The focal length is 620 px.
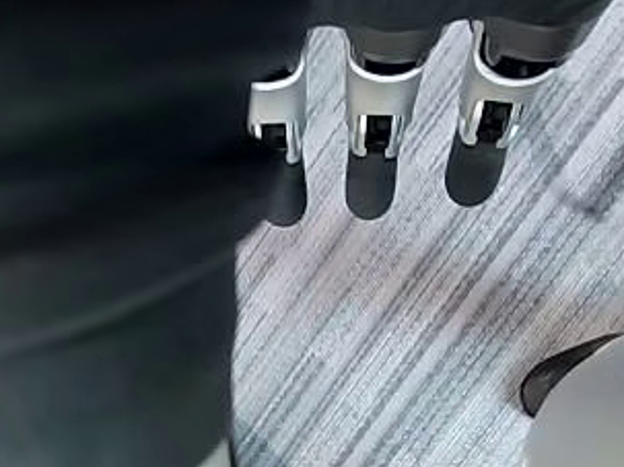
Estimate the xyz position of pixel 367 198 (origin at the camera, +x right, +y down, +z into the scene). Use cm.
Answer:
(1.7, -1.0, 18.8)

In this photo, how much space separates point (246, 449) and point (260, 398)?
2.22 inches

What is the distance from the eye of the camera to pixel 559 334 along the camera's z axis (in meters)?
0.551

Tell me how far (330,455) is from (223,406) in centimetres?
58.5

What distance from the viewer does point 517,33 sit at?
112mm

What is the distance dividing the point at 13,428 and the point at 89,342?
0.035 ft

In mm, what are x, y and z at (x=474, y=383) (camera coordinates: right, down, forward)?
(152, 141, 573)

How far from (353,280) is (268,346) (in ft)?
0.392

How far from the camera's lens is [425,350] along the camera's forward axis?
600mm

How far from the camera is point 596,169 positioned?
0.567m

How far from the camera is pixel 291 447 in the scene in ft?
2.092

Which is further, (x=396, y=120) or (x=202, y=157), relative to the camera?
(x=396, y=120)

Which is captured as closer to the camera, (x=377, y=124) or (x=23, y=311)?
(x=23, y=311)

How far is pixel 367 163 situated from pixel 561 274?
0.441 m

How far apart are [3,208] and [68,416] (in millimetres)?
21

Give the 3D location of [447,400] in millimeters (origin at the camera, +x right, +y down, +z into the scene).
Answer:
(128, 158, 580)

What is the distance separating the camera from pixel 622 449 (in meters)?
0.121

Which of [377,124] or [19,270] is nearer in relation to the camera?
[19,270]

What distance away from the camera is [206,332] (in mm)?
65

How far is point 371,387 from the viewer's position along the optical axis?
0.615 metres

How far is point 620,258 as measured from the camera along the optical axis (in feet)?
1.781
